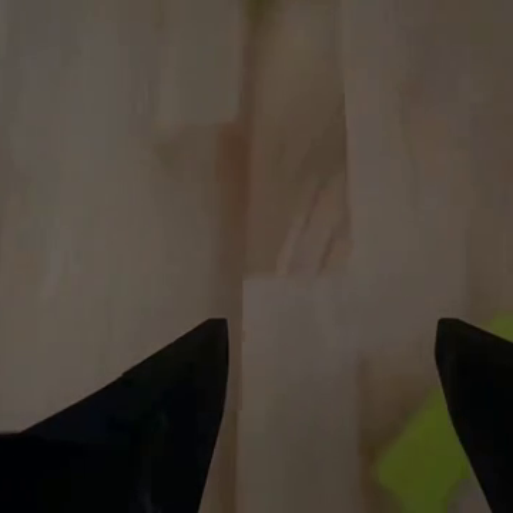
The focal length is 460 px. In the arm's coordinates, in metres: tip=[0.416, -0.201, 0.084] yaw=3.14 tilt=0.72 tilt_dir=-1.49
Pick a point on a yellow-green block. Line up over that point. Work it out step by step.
Yellow-green block: pixel (422, 465)
Going straight down, the gripper lands at: (332, 379)
Error right in the picture: about 0.033 m
Error up in the picture: about -0.032 m
Picture right, in the arm's axes = (cos(yaw), sin(yaw)) = (cos(3.14), sin(3.14)) = (-1.000, 0.002)
Picture up, in the arm's axes = (-sin(yaw), cos(yaw)) = (-0.002, -1.000)
Move = error right * picture right + error up * picture up = 0.033 * (-1.000, 0.002) + (-0.032) * (-0.002, -1.000) = (-0.033, 0.032) m
New position = tip + move = (0.416, -0.201) + (-0.033, 0.032) = (0.383, -0.169) m
Length of the move = sqrt((-0.033)^2 + 0.032^2) = 0.046 m
Lined up already (within 0.02 m)? 0.046 >= 0.02, so no
